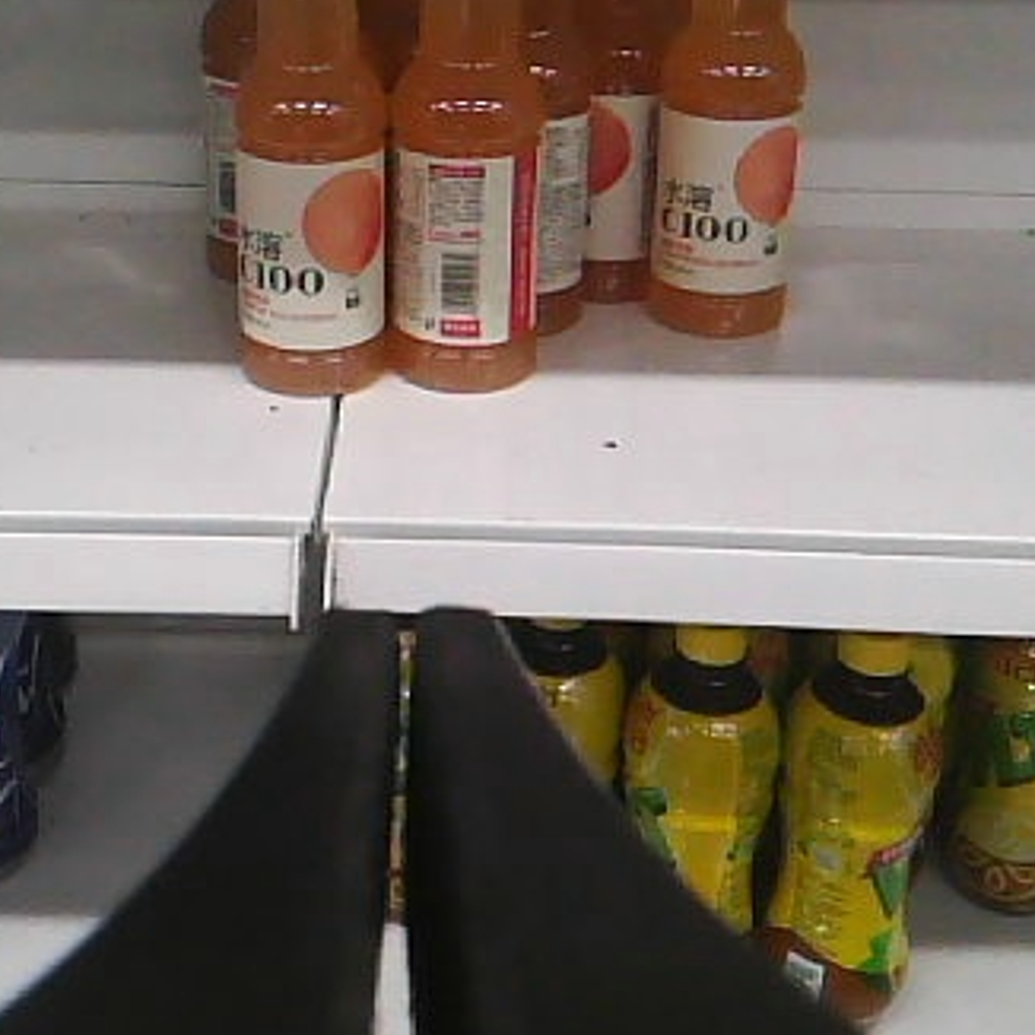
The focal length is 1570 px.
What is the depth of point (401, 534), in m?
0.566
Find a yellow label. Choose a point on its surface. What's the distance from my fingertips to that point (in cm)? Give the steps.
Where the fingertips would meet: pixel (405, 724), depth ≈ 12.0 cm
Yellow label: pixel (858, 779), depth ≈ 66.9 cm
Ahead = object depth − fingertip depth = 66.9 − 12.0 = 54.9 cm
Right of the fingertips ≈ 19.2 cm
Down from the fingertips ≈ 15.9 cm
Straight-line distance = √(ahead² + right² + down²) = √(54.9² + 19.2² + 15.9²) = 60.3 cm
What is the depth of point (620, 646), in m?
0.712
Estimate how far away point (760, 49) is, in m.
0.681
